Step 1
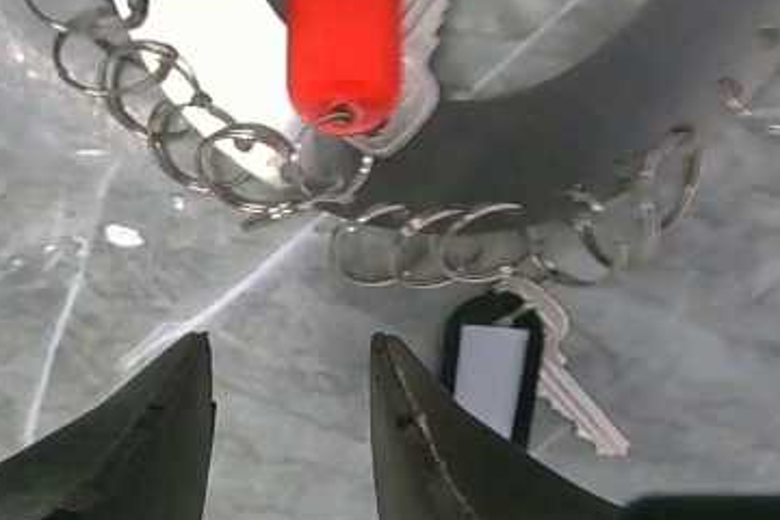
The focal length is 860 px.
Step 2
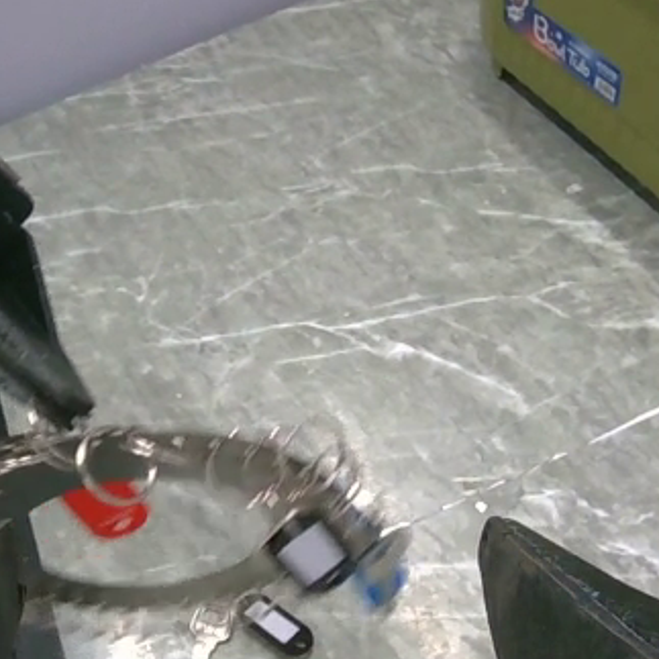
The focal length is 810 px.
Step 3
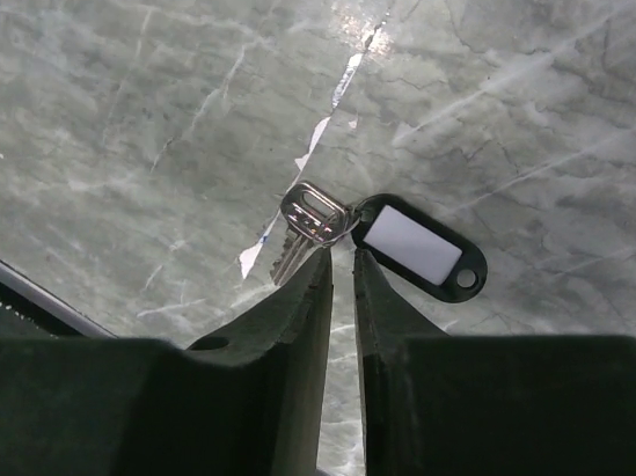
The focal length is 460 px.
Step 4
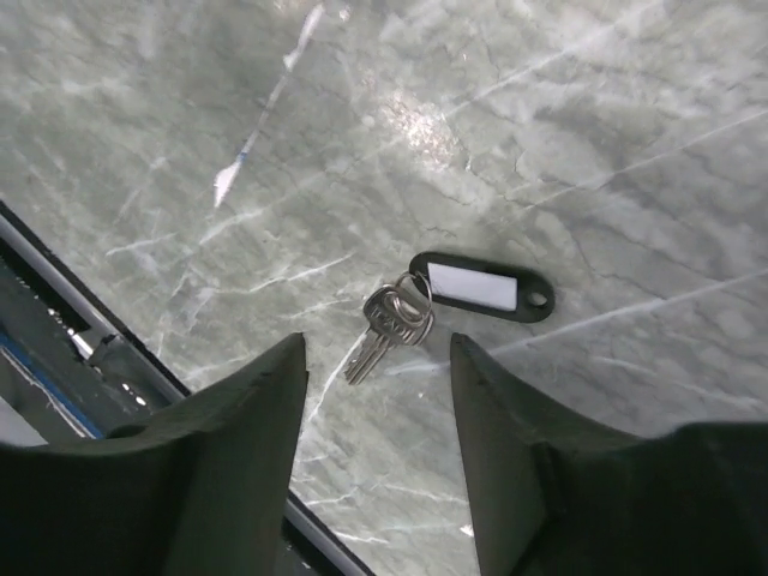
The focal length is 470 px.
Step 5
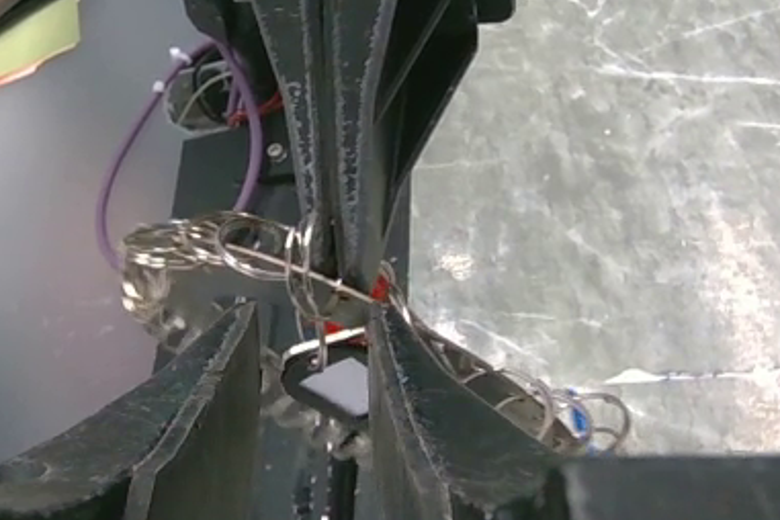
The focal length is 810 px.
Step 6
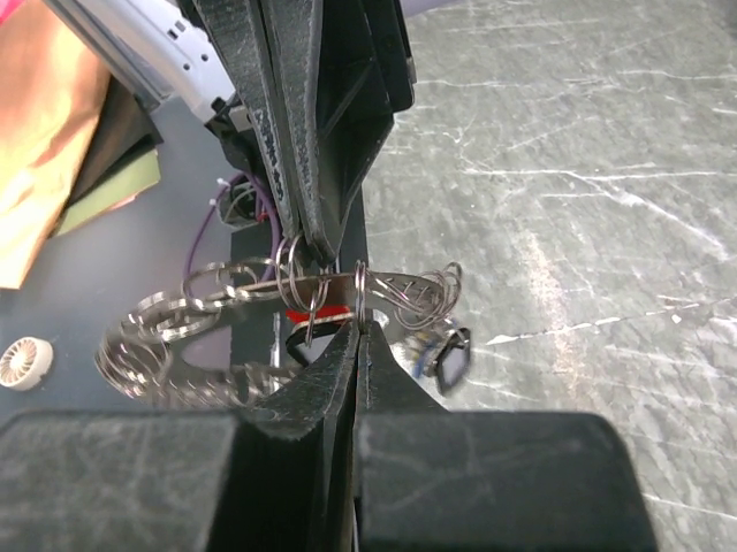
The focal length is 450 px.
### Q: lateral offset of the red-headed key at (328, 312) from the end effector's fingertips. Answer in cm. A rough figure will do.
left 1 centimetre

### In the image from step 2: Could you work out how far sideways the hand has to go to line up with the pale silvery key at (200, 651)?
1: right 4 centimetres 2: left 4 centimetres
2

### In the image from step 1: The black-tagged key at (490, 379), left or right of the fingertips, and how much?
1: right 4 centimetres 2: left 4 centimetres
1

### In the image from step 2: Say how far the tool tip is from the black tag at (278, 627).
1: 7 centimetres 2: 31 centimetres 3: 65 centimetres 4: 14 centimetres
2

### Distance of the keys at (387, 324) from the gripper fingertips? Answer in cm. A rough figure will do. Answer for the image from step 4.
3 centimetres

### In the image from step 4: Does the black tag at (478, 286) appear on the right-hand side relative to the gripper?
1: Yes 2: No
1

